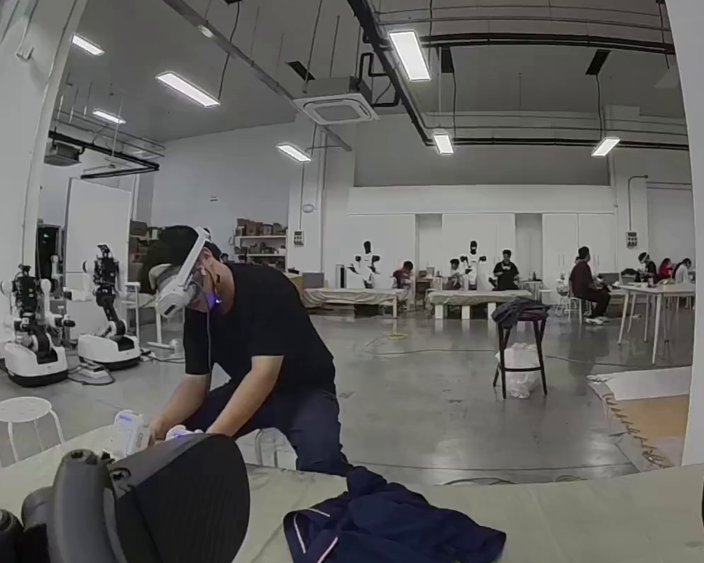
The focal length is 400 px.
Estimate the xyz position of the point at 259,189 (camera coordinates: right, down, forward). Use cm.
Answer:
(-251.0, -232.2, 1046.6)

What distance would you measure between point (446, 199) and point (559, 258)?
2.91 meters

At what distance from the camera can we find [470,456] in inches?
79.37

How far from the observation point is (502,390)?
2885mm

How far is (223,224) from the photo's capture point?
35.370 ft

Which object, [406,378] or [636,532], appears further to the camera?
[406,378]

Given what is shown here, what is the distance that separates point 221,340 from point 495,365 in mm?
3288

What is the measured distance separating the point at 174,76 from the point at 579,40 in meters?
5.25

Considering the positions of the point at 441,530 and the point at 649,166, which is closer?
the point at 441,530

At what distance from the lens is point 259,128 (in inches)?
412.70

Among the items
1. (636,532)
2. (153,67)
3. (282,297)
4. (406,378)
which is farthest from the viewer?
(153,67)

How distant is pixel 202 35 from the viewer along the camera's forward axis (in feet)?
22.02

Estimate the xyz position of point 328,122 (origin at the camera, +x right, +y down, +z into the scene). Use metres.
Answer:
(-0.468, -2.527, 6.263)

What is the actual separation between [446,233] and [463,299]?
1.90 m

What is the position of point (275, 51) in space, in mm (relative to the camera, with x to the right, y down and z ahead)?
(-1841, -4588, 7484)

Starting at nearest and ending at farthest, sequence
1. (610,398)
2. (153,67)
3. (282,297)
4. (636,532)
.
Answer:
(636,532), (282,297), (610,398), (153,67)

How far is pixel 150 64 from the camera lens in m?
7.69

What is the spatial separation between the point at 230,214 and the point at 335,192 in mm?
3148

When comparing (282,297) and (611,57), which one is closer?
(282,297)

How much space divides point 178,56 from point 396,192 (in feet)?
19.05

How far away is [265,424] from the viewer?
52.31 inches

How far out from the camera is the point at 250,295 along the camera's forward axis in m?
1.27

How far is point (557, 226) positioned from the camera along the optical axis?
801.0 cm
